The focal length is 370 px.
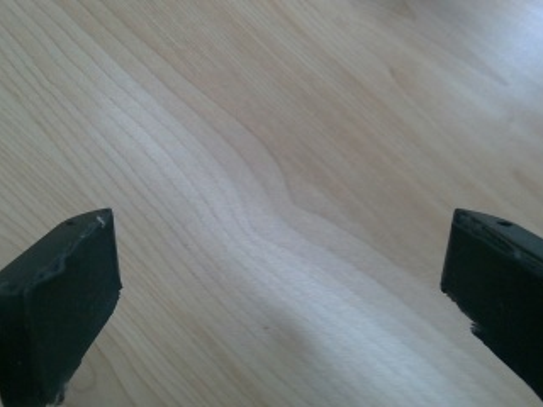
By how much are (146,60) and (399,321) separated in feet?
0.626

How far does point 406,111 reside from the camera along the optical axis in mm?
219

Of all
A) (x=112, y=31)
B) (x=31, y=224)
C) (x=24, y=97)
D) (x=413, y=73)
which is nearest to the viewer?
(x=31, y=224)

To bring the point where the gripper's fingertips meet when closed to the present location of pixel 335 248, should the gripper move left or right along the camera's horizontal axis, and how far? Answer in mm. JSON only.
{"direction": "right", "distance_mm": 29}

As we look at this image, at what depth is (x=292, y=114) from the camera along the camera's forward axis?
0.677 feet

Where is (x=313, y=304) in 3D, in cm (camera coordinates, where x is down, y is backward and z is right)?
(4.6, -16.9, 1.9)

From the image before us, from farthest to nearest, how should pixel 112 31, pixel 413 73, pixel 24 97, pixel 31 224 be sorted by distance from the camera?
pixel 413 73, pixel 112 31, pixel 24 97, pixel 31 224

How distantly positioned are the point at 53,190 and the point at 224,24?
140mm

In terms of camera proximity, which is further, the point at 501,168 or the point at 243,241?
the point at 501,168

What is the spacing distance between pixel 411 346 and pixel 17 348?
15.6cm

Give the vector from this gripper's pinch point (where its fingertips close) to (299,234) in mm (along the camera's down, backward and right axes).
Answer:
(9, -67, 12)

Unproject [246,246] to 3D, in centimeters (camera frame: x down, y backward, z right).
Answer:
(2.0, -17.4, -1.2)

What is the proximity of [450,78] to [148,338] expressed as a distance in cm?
22.5

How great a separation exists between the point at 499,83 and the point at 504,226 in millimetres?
199

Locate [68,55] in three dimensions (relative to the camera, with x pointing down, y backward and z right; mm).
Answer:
(-84, -200, -114)

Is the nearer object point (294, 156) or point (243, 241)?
point (243, 241)

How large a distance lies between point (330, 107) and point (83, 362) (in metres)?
0.175

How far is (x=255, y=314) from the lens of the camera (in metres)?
0.163

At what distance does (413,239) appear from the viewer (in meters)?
0.188

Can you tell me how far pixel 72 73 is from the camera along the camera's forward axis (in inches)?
7.69

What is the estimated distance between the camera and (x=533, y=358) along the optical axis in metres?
0.070

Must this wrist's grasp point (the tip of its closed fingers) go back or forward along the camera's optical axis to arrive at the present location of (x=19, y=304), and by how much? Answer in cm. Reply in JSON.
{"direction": "back", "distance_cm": 5.6}

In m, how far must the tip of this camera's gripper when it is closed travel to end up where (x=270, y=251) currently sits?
0.064

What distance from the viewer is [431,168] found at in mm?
206

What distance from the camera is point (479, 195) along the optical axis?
204 mm

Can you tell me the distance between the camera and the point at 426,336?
17.1 cm

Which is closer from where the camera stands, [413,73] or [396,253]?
[396,253]
